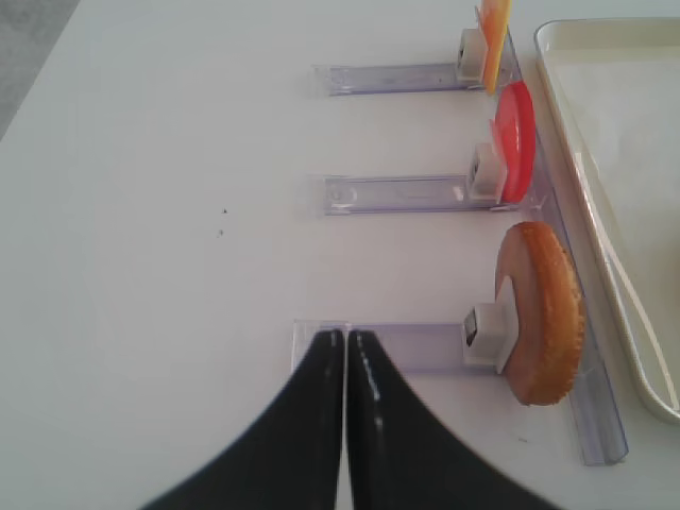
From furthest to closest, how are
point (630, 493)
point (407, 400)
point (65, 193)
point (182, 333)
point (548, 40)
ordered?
point (548, 40), point (65, 193), point (182, 333), point (630, 493), point (407, 400)

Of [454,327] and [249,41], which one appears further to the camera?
[249,41]

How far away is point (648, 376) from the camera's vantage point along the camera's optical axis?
30.0 centimetres

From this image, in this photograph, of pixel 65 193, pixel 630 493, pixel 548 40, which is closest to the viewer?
pixel 630 493

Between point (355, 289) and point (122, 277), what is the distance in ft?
0.505

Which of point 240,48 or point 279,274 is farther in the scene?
point 240,48

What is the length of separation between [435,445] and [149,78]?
1.509 feet

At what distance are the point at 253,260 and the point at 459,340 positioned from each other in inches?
5.64

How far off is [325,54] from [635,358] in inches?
13.70

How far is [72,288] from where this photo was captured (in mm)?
342

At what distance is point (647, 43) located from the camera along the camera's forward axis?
0.463 metres

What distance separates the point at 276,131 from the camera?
0.424 meters

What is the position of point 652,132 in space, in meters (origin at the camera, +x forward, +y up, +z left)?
(0.407, 0.077, -0.242)

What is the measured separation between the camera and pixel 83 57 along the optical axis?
1.576 ft

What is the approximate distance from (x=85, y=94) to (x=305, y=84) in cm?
18.9

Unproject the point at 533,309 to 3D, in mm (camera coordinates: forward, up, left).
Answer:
(237, -36, -87)

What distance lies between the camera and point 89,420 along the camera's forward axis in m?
0.296

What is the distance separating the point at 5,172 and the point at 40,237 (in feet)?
0.251

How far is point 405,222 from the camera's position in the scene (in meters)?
0.369

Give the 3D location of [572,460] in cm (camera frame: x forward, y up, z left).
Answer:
(28.0, -12.2, -12.3)

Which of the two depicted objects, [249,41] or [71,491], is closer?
[71,491]

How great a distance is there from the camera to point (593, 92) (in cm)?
43.4

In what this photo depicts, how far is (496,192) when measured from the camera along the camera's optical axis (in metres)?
0.355
